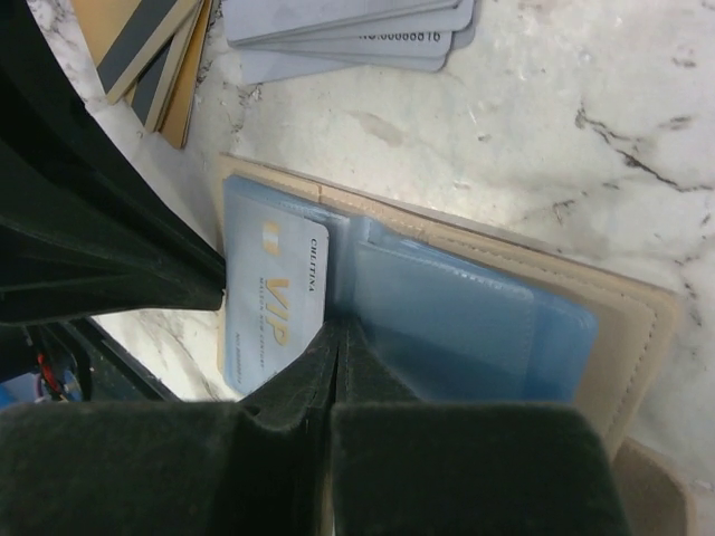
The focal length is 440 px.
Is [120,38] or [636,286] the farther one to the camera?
[120,38]

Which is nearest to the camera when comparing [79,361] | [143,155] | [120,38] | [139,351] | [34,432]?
[34,432]

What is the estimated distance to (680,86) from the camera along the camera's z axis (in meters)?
0.083

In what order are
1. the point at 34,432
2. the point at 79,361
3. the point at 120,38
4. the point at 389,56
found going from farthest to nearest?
the point at 79,361, the point at 120,38, the point at 389,56, the point at 34,432

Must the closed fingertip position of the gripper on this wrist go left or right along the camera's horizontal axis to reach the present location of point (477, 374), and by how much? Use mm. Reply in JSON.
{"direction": "right", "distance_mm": 38}

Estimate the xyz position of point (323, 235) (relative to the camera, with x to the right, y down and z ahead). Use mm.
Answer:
(-12, -11, 138)

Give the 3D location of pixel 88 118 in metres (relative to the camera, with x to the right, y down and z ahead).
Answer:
(-0.085, -0.047, 0.135)

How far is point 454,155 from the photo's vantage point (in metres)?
0.115

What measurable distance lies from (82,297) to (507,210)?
15.1 centimetres

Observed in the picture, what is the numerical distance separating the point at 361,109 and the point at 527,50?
0.159 feet

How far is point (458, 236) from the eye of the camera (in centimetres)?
11.9

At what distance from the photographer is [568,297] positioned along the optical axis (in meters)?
0.106

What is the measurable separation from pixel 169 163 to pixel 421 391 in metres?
0.150

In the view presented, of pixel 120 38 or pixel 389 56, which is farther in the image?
pixel 120 38

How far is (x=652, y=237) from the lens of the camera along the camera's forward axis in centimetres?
9.3

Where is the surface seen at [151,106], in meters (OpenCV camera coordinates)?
(-0.090, -0.070, 0.186)

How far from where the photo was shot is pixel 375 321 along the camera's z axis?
13.8cm

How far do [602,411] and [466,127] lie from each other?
79 millimetres

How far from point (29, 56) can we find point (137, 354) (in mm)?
209

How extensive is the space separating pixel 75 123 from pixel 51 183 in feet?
0.068

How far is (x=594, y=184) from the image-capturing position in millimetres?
97

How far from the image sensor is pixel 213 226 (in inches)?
7.48

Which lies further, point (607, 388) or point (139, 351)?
point (139, 351)

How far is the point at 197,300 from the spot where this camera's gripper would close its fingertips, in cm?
6.2

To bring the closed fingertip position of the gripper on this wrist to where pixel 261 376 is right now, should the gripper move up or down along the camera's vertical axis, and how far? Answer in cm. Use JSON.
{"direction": "down", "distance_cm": 2.4}

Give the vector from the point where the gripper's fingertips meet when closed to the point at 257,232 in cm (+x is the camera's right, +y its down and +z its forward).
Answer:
(-3.1, -3.3, 0.9)

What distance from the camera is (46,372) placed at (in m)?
0.389
